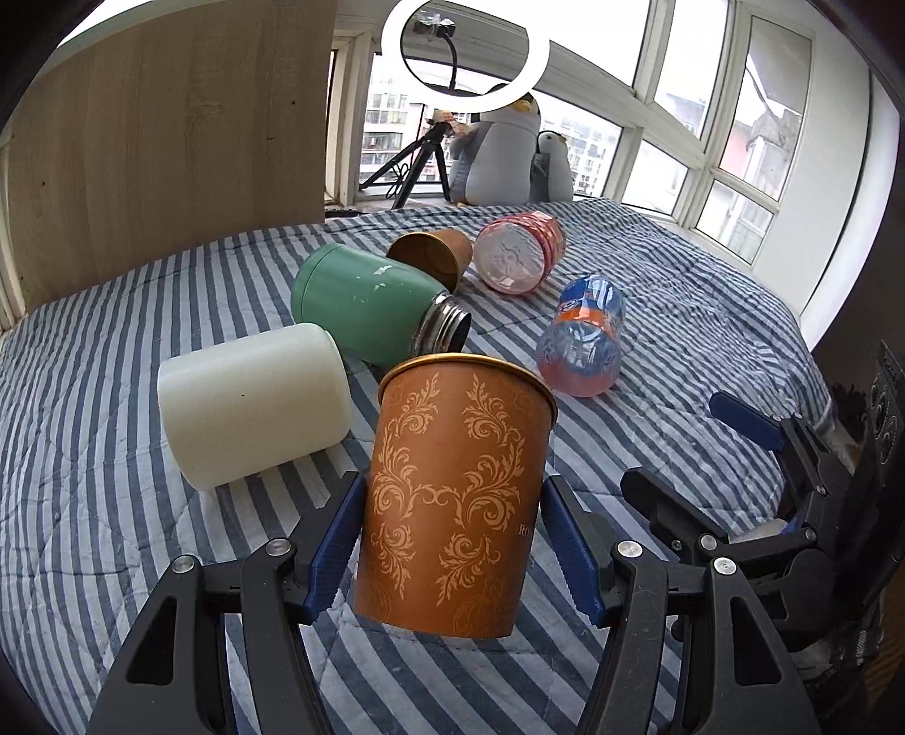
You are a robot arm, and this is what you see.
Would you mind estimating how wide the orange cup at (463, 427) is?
Something like 2.1 inches.
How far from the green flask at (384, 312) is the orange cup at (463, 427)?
Looks like 5.3 inches.
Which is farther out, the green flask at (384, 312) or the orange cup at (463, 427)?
Probably the green flask.
